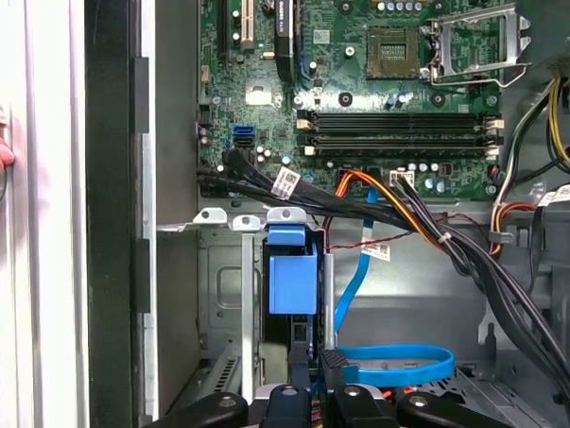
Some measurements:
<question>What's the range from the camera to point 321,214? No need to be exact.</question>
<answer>0.25 m.</answer>
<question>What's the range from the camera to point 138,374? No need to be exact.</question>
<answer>0.16 m.</answer>
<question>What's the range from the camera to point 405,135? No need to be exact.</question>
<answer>0.30 m.</answer>
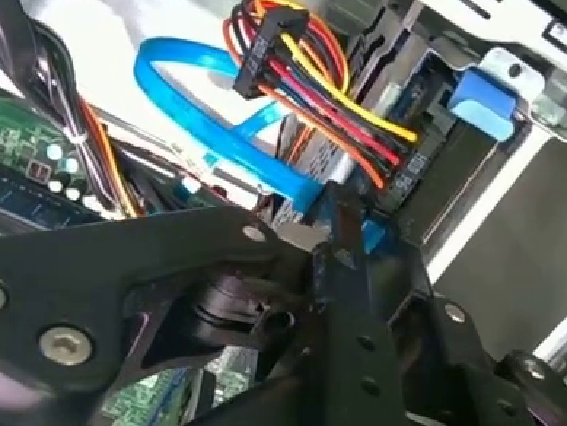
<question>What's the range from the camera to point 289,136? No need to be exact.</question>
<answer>0.27 m.</answer>
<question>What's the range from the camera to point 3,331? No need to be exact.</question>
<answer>0.07 m.</answer>
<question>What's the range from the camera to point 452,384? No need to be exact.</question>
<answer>0.10 m.</answer>
